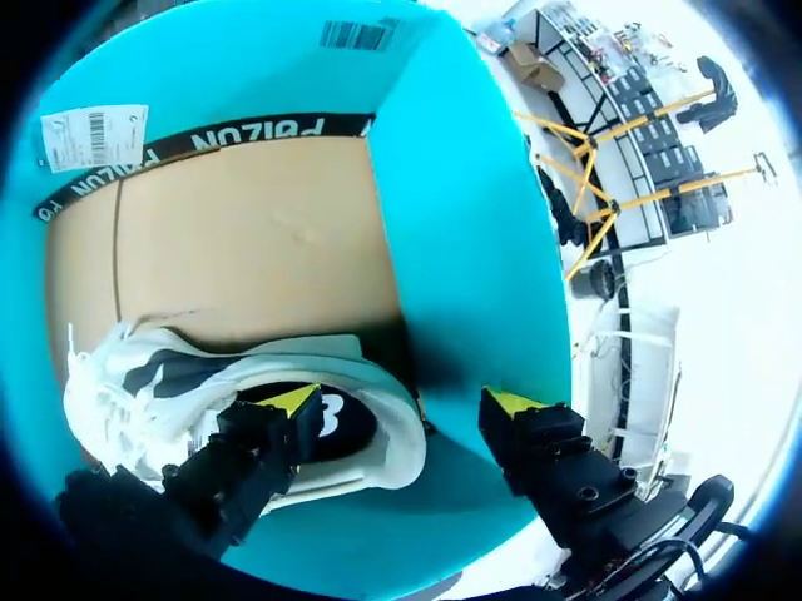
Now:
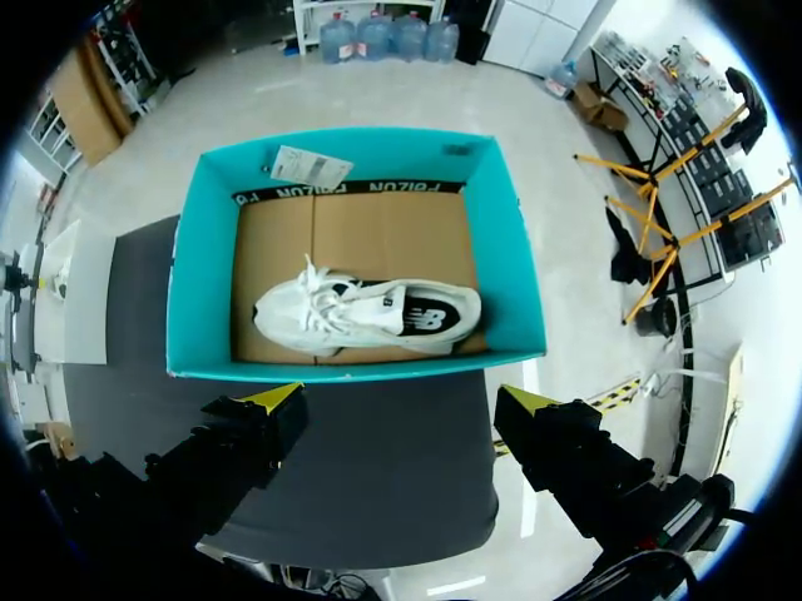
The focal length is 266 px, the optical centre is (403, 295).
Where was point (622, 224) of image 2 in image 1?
[554, 183]
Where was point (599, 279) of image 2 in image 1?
hidden
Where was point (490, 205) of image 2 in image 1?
[432, 151]
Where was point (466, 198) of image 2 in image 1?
[377, 146]
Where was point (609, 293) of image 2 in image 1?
hidden
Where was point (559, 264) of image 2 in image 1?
hidden
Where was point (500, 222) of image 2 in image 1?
[462, 189]
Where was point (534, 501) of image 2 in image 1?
hidden
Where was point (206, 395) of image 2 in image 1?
out of view
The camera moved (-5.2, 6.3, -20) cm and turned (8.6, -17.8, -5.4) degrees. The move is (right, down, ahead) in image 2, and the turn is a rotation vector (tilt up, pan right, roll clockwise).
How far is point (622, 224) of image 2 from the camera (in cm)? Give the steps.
Same point in image 1: (554, 183)
Lens distortion: too large to triangulate
Depth by eye ≈ 147.5 cm
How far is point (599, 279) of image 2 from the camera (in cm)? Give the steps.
Same point in image 1: hidden, so can't triangulate
Depth by eye ≈ 135.1 cm
